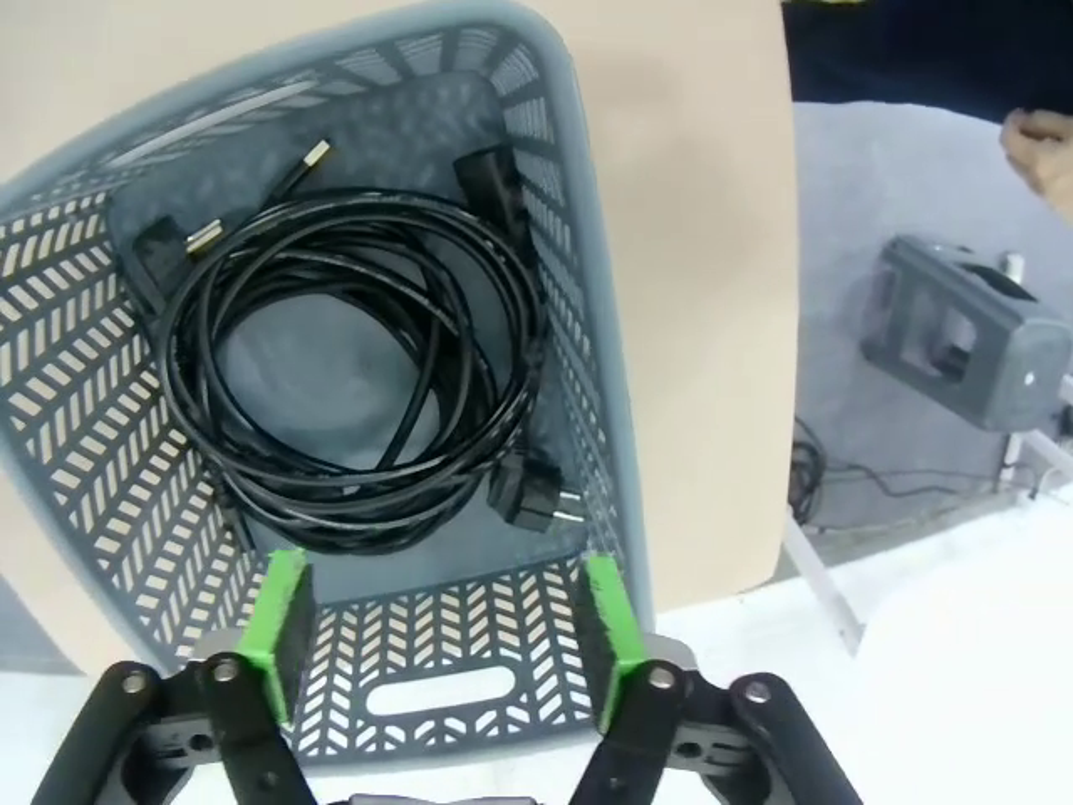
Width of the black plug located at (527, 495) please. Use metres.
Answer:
approx. 0.04m
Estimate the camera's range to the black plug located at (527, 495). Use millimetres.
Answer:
approx. 308mm
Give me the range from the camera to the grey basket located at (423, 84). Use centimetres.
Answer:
approx. 23cm
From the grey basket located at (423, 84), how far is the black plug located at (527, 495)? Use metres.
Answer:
approx. 0.20m
